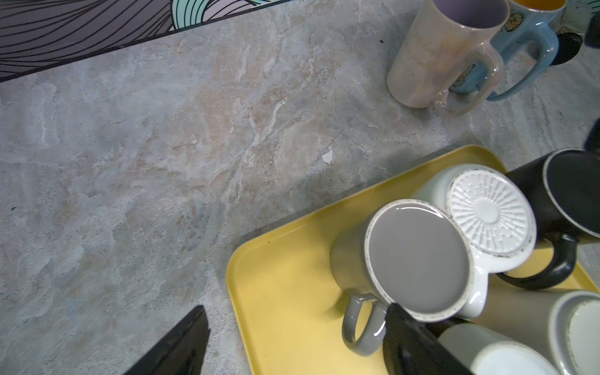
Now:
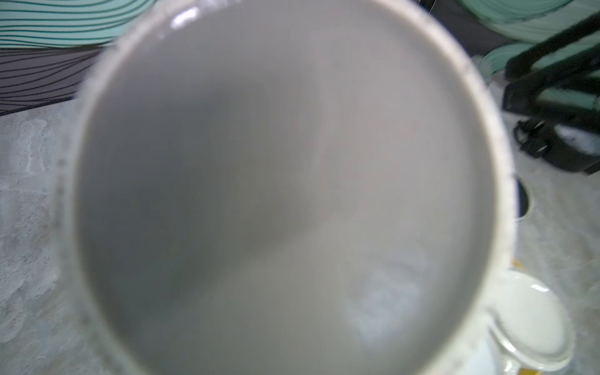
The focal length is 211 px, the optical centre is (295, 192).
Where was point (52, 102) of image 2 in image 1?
[60, 64]
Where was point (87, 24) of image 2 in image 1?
out of view
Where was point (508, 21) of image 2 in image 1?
out of view
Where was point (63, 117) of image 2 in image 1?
[71, 82]
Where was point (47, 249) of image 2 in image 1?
[68, 228]
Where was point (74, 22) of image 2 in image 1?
out of view
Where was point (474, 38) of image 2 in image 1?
out of view
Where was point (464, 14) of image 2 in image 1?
out of view
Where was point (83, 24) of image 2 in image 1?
out of view
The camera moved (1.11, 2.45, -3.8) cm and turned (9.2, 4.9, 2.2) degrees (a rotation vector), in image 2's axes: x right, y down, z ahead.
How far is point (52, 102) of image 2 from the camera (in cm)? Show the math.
Match in image 1: (60, 64)
Lens distortion: small, but non-square pixels can throw off triangulation
Depth by eye ~ 38.1 cm
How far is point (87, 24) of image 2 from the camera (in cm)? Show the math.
Match in image 1: out of view, so can't triangulate
Depth by eye ~ 34.9 cm
